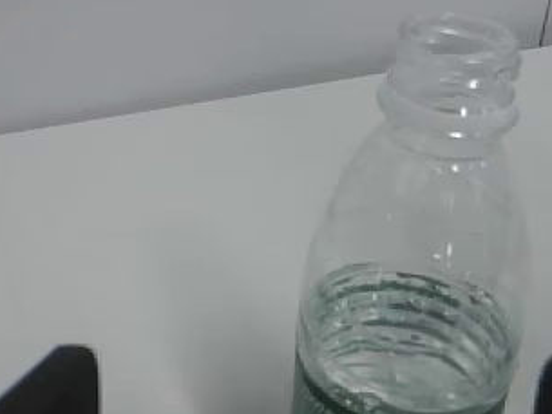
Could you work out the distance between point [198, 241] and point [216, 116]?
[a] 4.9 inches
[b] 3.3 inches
[a]

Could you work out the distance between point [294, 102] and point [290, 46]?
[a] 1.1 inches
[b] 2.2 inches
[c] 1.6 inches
[c]

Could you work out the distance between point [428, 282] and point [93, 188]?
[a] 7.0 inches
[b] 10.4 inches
[b]

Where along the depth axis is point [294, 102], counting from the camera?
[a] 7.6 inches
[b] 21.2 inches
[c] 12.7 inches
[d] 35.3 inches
[b]

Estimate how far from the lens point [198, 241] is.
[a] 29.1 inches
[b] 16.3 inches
[b]

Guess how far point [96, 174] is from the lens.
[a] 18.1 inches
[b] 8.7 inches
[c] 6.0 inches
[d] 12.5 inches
[a]

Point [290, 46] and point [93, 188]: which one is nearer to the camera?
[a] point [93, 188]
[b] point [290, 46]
[a]

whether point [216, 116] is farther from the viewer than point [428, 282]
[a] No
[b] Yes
[b]

